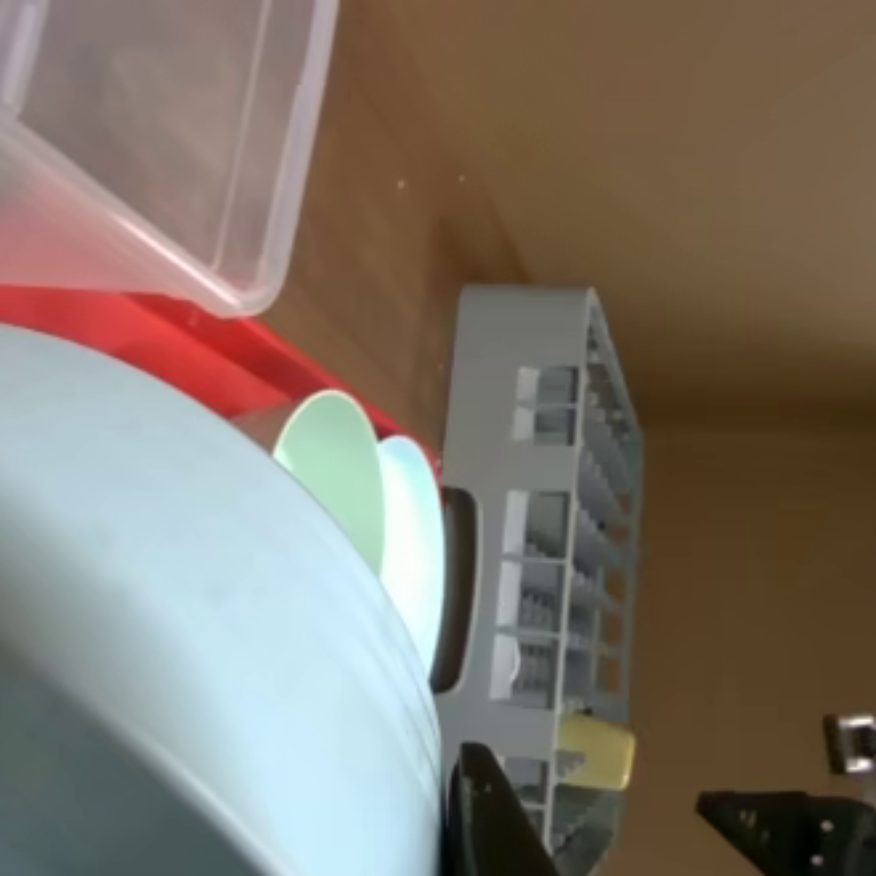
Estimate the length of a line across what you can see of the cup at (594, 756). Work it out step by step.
Real size ~ 6.5 cm
Edge pixels: (590, 790), (600, 721)
Size in the image = sqrt((600 - 590)**2 + (790 - 721)**2) = 70 px
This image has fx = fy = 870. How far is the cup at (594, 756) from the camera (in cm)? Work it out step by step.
Depth = focal length * real size / size in the image = 870 * 6.5 / 70 = 80.8 cm
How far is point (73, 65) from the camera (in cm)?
24.4
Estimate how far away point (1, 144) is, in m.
0.126
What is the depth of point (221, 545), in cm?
7.1
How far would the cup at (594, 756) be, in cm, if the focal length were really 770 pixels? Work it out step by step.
Depth = focal length * real size / size in the image = 770 * 6.5 / 70 = 71.5 cm
